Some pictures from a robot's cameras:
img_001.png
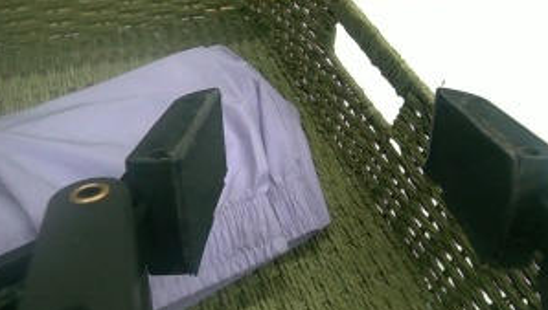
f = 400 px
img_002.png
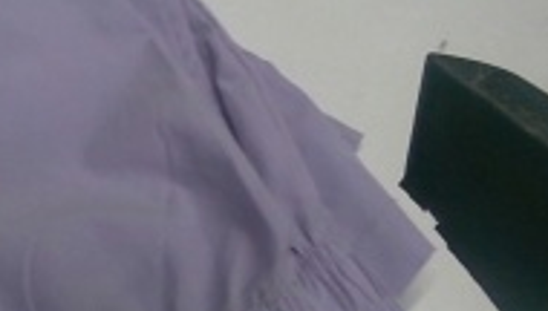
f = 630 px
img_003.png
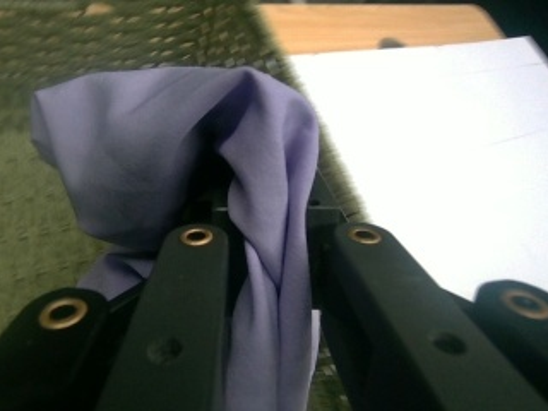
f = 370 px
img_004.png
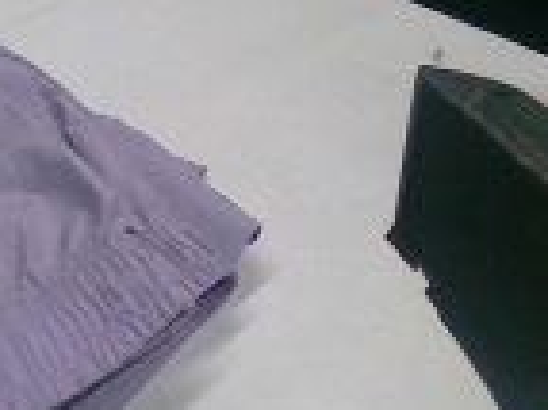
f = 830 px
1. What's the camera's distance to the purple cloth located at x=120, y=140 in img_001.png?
24 centimetres
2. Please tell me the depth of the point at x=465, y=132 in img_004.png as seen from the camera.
10 centimetres
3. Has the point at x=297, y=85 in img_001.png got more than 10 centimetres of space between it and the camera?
yes
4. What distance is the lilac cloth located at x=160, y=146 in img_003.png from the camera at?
9 centimetres
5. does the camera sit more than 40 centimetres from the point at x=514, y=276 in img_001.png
no
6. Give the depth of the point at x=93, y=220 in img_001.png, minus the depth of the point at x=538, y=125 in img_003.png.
-44 centimetres
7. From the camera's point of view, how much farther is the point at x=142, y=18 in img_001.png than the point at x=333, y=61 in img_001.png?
8 centimetres
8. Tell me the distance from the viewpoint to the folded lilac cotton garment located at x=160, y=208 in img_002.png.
18 centimetres
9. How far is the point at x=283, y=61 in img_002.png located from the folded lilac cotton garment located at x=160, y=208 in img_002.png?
11 centimetres
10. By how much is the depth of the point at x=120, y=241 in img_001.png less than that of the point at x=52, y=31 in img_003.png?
16 centimetres
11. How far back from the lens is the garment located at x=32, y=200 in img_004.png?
29 centimetres
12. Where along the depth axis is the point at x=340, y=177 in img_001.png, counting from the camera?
30 centimetres
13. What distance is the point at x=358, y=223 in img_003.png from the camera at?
9 centimetres
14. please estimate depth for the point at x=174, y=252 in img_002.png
17 centimetres
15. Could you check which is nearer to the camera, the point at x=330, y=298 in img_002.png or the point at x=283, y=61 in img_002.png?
the point at x=330, y=298 in img_002.png
